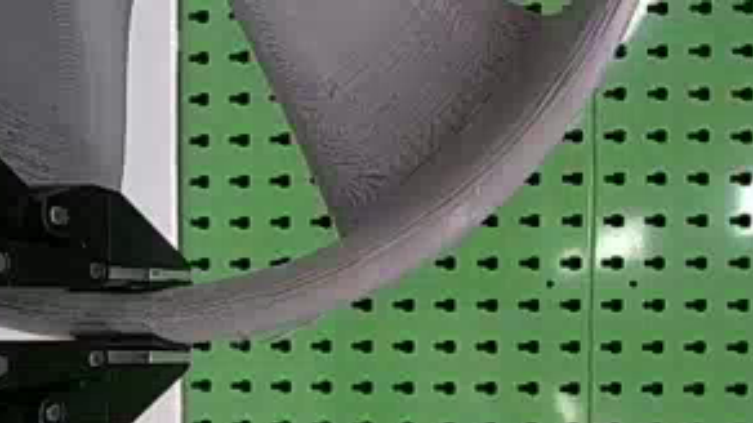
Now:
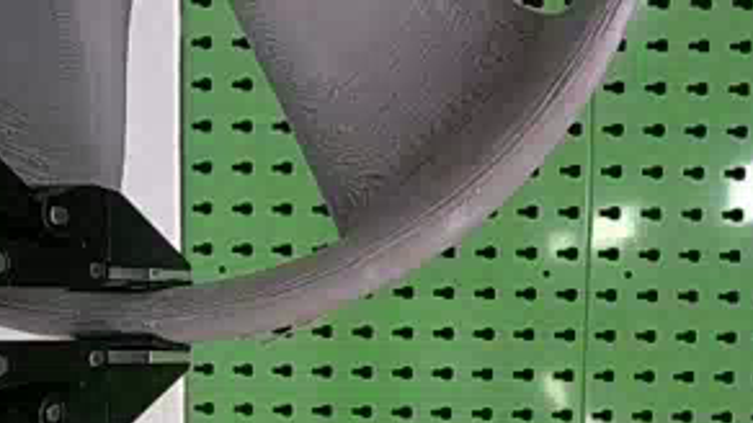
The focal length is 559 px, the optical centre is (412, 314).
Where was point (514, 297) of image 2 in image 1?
[517, 309]
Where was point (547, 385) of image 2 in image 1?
[553, 399]
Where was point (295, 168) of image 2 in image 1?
[292, 181]
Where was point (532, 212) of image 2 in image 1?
[534, 221]
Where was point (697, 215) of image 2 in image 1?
[703, 221]
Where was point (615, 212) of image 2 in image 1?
[618, 220]
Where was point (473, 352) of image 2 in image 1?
[475, 365]
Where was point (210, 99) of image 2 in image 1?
[207, 114]
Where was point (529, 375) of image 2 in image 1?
[534, 388]
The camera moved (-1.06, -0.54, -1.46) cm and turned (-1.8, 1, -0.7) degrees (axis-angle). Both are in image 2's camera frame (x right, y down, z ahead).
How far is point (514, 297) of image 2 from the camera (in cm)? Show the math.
In image 1: (517, 309)
Lens distortion: small
With the camera's turn undone = (517, 309) rotated by (1.8, -1, 0.7) degrees = (507, 293)
Parallax in x = 507 - 514 = -7 px, too small to triangulate
Depth by eye ~ 67.9 cm
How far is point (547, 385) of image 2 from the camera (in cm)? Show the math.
In image 1: (553, 399)
Lens distortion: small
With the camera's turn undone = (553, 399) rotated by (1.8, -1, 0.7) degrees = (541, 382)
Parallax in x = 541 - 547 = -6 px, too small to triangulate
Depth by eye ~ 68.7 cm
